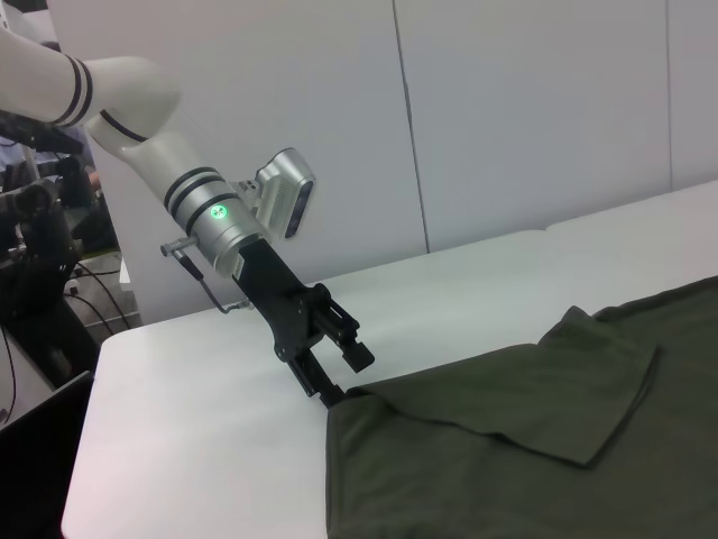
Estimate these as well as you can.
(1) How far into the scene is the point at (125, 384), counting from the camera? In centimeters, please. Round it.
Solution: About 71 centimeters.
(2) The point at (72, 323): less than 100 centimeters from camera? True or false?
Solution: false
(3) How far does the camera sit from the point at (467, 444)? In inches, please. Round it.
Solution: 19 inches or so.
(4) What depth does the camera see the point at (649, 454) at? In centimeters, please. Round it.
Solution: Maybe 45 centimeters.
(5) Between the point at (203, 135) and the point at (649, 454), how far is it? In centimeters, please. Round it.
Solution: Somewhere around 63 centimeters.
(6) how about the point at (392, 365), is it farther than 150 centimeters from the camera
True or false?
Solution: false
